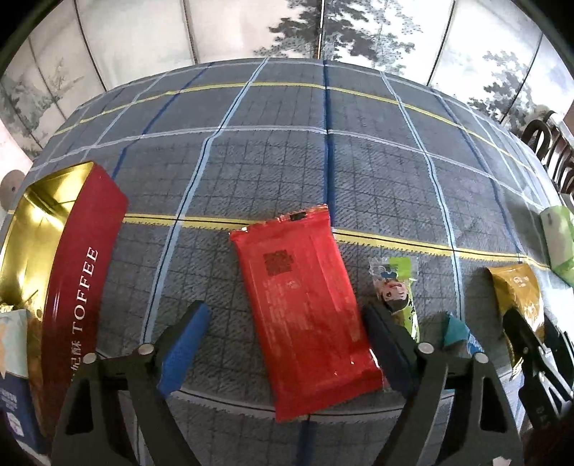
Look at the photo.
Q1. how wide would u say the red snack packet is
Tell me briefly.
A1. Maybe 5.4 cm.

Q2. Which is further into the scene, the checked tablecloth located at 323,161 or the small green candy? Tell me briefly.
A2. The checked tablecloth, by depth.

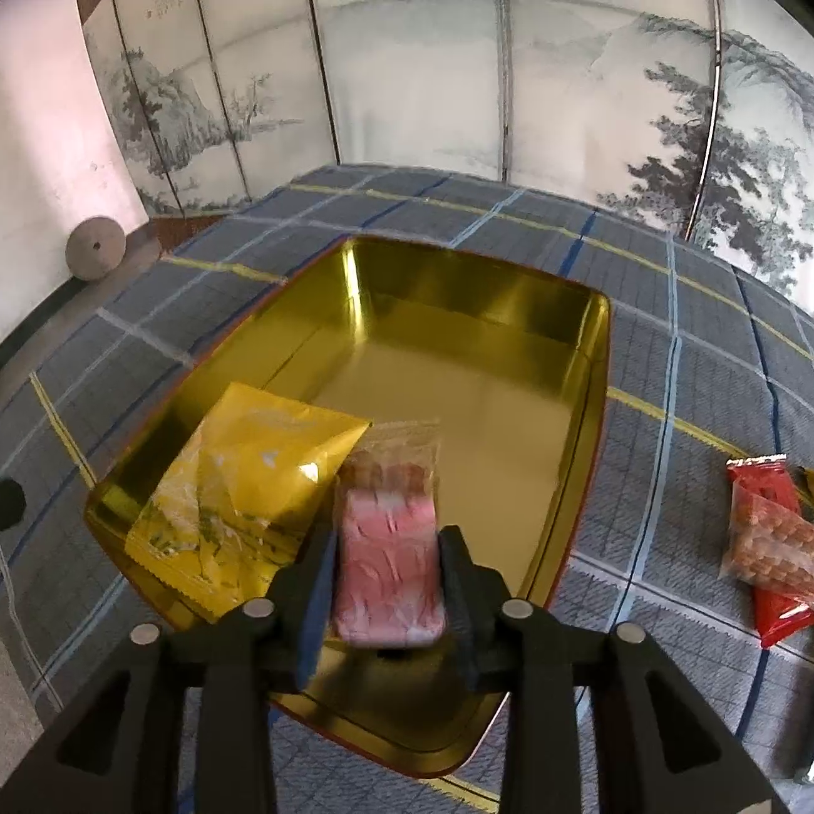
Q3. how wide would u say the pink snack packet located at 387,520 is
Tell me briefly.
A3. Maybe 2.8 cm.

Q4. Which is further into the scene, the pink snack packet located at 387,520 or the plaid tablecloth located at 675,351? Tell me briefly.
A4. The plaid tablecloth, by depth.

